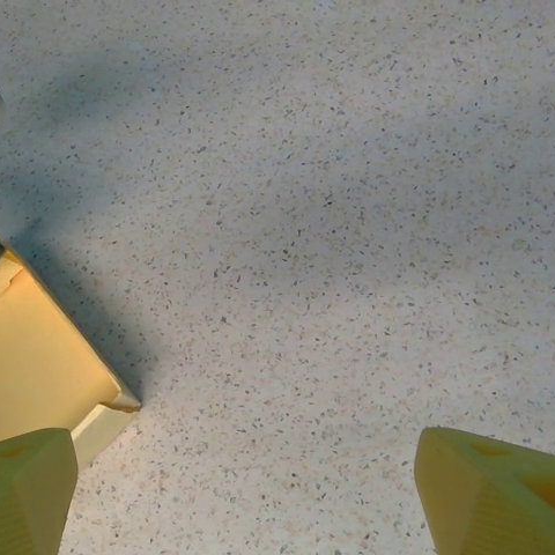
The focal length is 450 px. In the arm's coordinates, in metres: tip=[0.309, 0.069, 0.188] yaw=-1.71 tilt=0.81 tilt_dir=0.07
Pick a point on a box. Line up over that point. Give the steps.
Box: pixel (0, 369)
Where the gripper would land: (310, 442)
Gap right in the image ≈ -0.213 m
Gap up in the image ≈ 0.048 m
Image right, in the arm's axes = (cos(yaw), sin(yaw)) = (cos(-1.71), sin(-1.71)) = (-0.139, -0.990)
Image up, in the arm's axes = (-sin(yaw), cos(yaw)) = (0.990, -0.139)
Move = gap right × image right + gap up × image up = -0.213 × (-0.139, -0.990) + 0.048 × (0.990, -0.139) = (0.077, 0.204) m
Target = tip + move = (0.309, 0.069) + (0.077, 0.204) = (0.386, 0.273) m
Length of the move = √(0.077² + 0.204²) = 0.218 m
Lined up already (within 0.02 m)? 0.218 ≥ 0.02, so no
